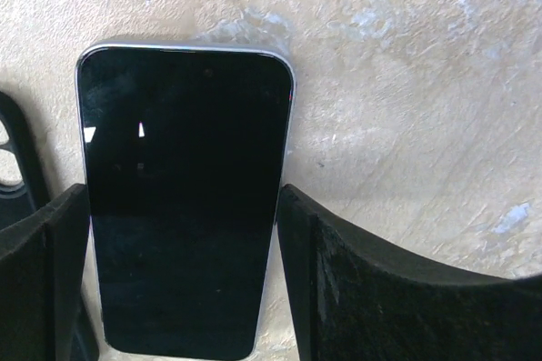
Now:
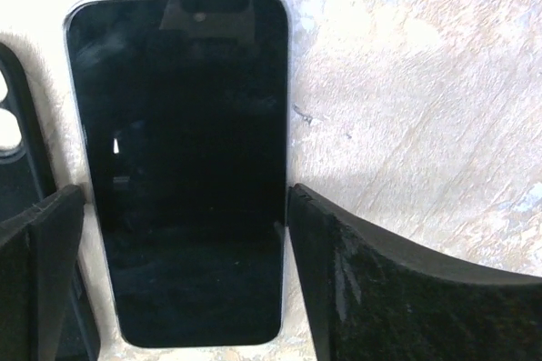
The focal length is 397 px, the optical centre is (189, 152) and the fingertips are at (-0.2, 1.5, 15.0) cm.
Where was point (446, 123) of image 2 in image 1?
[418, 151]
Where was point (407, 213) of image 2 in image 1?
[383, 234]
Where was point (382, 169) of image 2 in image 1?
[356, 195]
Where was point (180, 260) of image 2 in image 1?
[163, 279]
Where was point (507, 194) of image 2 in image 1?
[484, 216]
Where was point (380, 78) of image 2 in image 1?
[350, 111]
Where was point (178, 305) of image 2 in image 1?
[162, 319]
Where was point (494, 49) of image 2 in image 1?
[465, 81]
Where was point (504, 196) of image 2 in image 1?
[480, 219]
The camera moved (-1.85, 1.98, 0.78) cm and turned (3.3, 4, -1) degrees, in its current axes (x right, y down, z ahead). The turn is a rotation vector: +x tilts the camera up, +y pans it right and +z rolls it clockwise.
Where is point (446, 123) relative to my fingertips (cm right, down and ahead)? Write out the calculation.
In image 1: (418, 151)
Lens distortion: small
With the camera's turn undone = (418, 151) rotated by (-3.3, -4, 1) degrees = (383, 177)
Shift in x = 383 - 446 = -63 px
Pixels from centre = 383 - 189 = 194 px
Depth = (focal length × move right - pixels from centre × move ahead) / shift = (397 × (-1.85) - 194 × 0.78) / (-63) = (-734.45 - 151.32) / (-63) = -885.77 / (-63) = 14.1 cm
Right of the camera = (x - centre x) × depth / focal length = (446 - 189) × 14.1 / 397 = 9.1 cm
Down from the camera = (y - centre y) × depth / focal length = (123 - 152) × 14.1 / 397 = -1.0 cm
From the fingertips = (right, down, depth) - fingertips = (9.1, -1.0, 14.1) - (-0.2, 1.5, 15.0) = (9.3, -2.5, -0.9) cm
Between the fingers? no
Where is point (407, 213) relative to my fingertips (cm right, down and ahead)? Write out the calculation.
In image 1: (383, 234)
Lens distortion: small
With the camera's turn undone = (383, 234) rotated by (-3.3, -4, 1) degrees = (350, 258)
Shift in x = 350 - 407 = -57 px
Pixels from centre = 350 - 189 = 161 px
Depth = (focal length × move right - pixels from centre × move ahead) / shift = (397 × (-1.85) - 161 × 0.78) / (-57) = (-734.45 - 125.58) / (-57) = -860.03 / (-57) = 15.1 cm
Right of the camera = (x - centre x) × depth / focal length = (407 - 189) × 15.1 / 397 = 8.3 cm
Down from the camera = (y - centre y) × depth / focal length = (213 - 152) × 15.1 / 397 = 2.3 cm
From the fingertips = (right, down, depth) - fingertips = (8.3, 2.3, 15.1) - (-0.2, 1.5, 15.0) = (8.5, 0.8, 0.1) cm
Between the fingers? no
